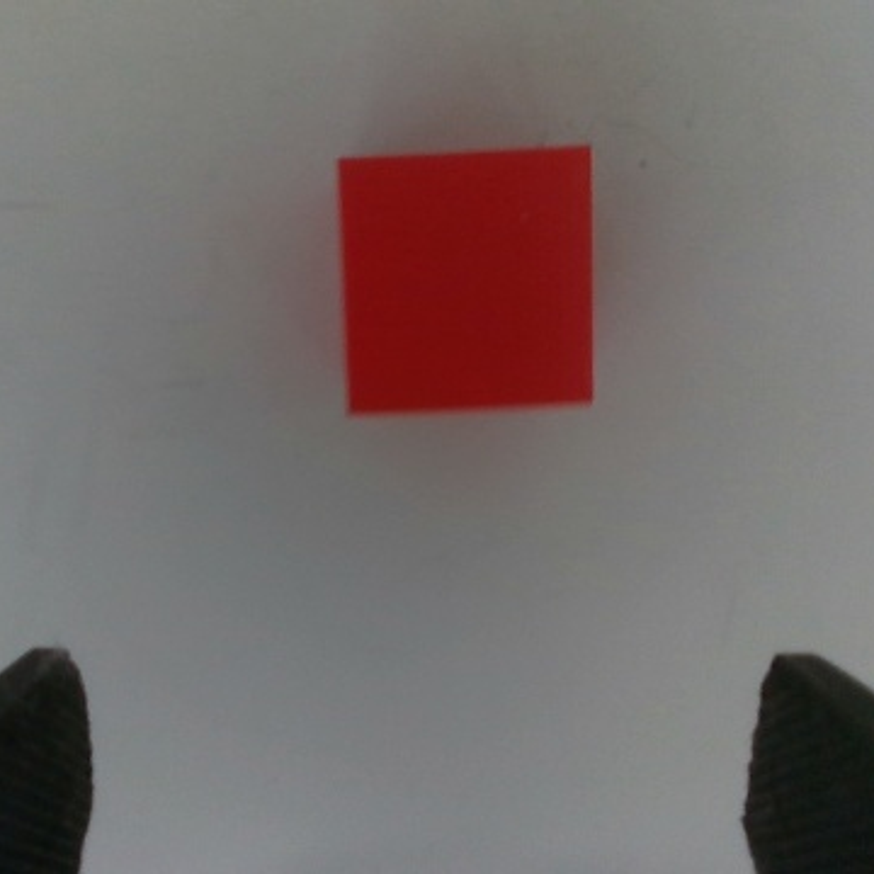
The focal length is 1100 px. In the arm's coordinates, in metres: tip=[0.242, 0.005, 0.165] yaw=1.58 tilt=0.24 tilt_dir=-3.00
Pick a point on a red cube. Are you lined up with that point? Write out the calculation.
Red cube: pixel (467, 280)
Spot straight below the gripper: (413, 496)
Gap right in the image ~ 0.009 m
Gap up in the image ~ 0.051 m
Image right, in the arm's axes = (cos(yaw), sin(yaw)) = (cos(1.58), sin(1.58)) = (-0.009, 1.000)
Image up, in the arm's axes = (-sin(yaw), cos(yaw)) = (-1.000, -0.009)
Move = gap right * image right + gap up * image up = 0.009 * (-0.009, 1.000) + 0.051 * (-1.000, -0.009) = (-0.051, 0.009) m
Target = tip + move = (0.242, 0.005) + (-0.051, 0.009) = (0.191, 0.014) m
Length of the move = sqrt((-0.051)**2 + 0.009**2) = 0.052 m
Lined up (within 0.02 m)? 0.052 >= 0.02, so no
